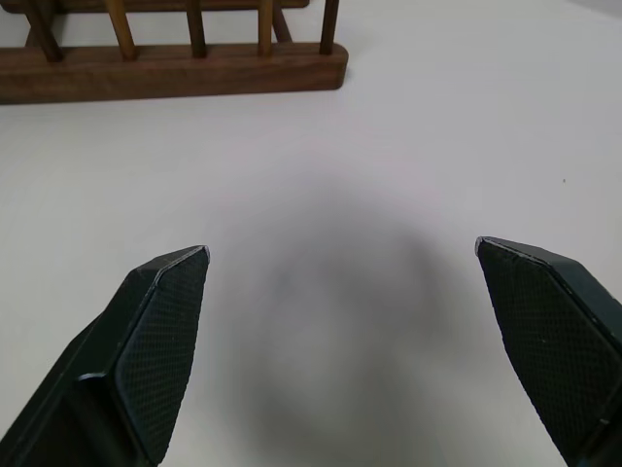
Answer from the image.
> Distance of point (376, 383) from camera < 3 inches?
no
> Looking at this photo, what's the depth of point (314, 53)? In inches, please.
9.0
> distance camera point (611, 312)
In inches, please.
2.4
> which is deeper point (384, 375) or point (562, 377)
point (384, 375)
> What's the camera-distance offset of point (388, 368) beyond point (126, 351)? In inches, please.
3.3
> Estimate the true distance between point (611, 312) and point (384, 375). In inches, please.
3.6
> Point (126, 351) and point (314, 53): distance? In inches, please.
8.4
